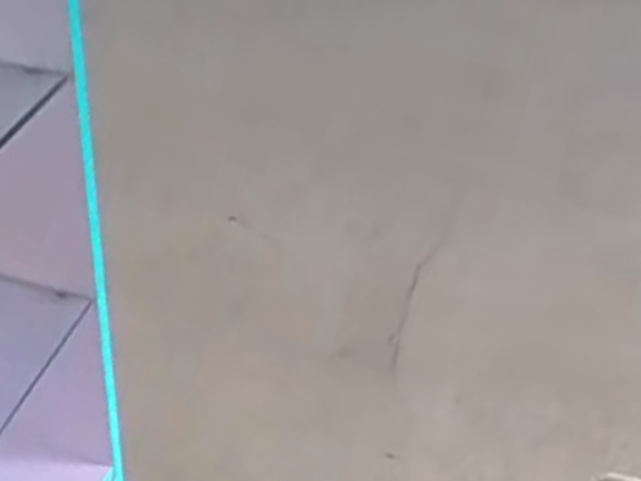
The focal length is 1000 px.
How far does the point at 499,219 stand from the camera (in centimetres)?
109.5

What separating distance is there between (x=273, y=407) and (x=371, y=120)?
46.5 cm

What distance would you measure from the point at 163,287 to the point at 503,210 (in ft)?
1.30

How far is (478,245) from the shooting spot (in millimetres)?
1149

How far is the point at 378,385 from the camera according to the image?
125.2cm

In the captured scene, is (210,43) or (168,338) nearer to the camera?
(210,43)

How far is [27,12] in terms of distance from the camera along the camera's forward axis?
0.77 metres

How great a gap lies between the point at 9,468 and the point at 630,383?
0.67 m

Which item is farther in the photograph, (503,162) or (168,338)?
(168,338)

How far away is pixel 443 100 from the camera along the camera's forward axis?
2.856 feet

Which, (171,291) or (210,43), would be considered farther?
(171,291)

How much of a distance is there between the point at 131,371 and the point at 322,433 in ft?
0.83

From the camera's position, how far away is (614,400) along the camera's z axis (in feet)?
3.83

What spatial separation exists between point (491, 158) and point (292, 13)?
0.27 meters

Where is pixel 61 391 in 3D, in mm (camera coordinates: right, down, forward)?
(-280, 163, 1053)

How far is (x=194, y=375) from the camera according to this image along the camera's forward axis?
1.23m

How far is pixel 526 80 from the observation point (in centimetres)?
81.2

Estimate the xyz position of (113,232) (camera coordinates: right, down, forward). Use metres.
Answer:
(-0.239, -0.010, 1.136)

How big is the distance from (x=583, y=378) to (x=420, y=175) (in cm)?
30.6

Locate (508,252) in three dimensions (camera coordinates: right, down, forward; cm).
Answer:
(20.0, 1.4, 113.3)

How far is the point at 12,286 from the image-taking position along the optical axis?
3.159ft
